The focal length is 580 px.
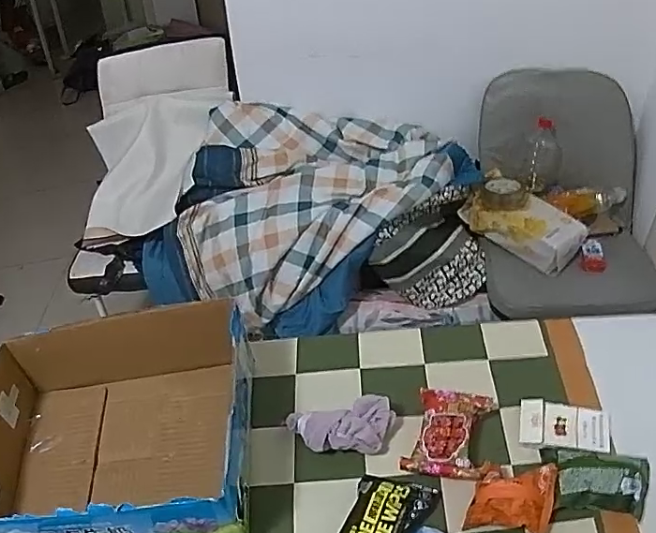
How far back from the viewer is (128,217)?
1407 millimetres

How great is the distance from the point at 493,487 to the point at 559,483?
74mm

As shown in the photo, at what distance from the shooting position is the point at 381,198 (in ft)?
4.036

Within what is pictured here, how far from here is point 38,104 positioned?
374.1 centimetres

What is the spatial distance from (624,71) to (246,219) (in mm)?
940

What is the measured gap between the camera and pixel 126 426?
0.674 meters

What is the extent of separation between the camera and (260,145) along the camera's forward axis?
4.401 feet

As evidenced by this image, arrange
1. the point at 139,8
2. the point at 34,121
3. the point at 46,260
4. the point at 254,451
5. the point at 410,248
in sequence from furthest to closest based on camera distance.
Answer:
the point at 139,8, the point at 34,121, the point at 46,260, the point at 410,248, the point at 254,451

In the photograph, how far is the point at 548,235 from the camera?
1191 millimetres

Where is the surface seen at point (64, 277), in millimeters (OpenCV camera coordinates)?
(-1052, -10, 2154)

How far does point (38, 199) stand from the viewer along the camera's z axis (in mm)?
2671

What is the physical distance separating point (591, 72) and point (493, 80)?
0.768ft

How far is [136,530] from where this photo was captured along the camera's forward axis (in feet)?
1.660

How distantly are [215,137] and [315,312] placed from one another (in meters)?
0.489

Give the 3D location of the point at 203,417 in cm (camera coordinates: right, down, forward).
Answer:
(-15.2, 17.3, 66.9)

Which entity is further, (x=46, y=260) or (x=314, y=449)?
(x=46, y=260)

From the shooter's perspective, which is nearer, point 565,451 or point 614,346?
point 565,451

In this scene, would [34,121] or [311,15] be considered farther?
[34,121]

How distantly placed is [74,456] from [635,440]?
686mm

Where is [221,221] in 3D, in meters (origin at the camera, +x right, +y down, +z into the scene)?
(-0.234, -0.105, 1.266)

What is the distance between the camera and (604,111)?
1.250 meters

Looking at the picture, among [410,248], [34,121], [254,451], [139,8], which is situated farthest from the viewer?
[139,8]

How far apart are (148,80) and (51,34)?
346.5 centimetres
